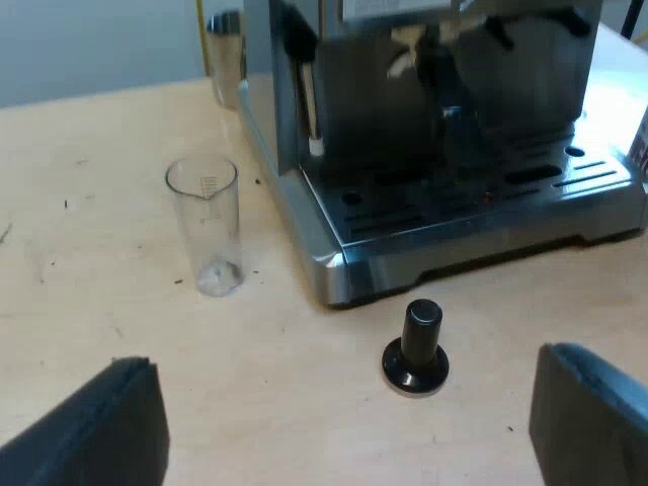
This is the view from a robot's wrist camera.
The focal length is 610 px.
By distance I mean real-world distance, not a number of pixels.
- direct distance pixel (314, 348)–pixel (177, 450): 12.2 cm
- measured depth of pixel (418, 151): 56.7 cm
- depth to pixel (314, 348): 47.3 cm
- spatial distance pixel (594, 300) to pixel (238, 250): 29.8 cm
- measured depth of pixel (238, 250): 49.6 cm
